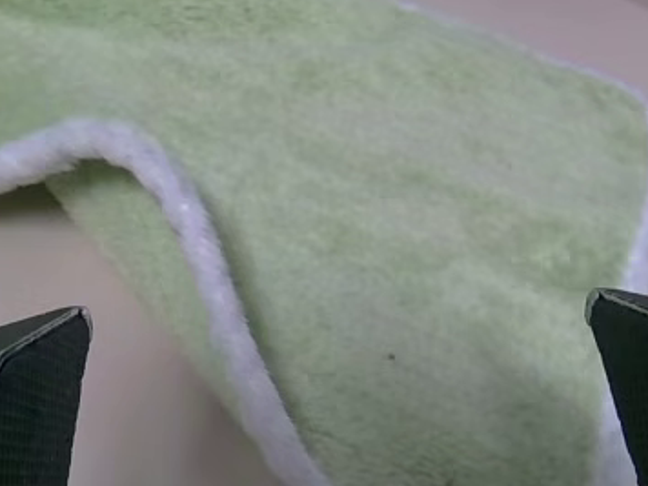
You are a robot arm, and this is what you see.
**Question:** Measured from the camera, is the spot at pixel column 82, row 24 farther than the spot at pixel column 375, row 344? Return a boolean.
**Answer:** true

**Question:** Depth to the spot at pixel column 501, row 208, please. Answer in meters.
**Answer:** 0.216

**Question:** quick q: the spot at pixel column 261, row 97 farther from cam than the spot at pixel column 583, row 401? Return a boolean.
**Answer:** true

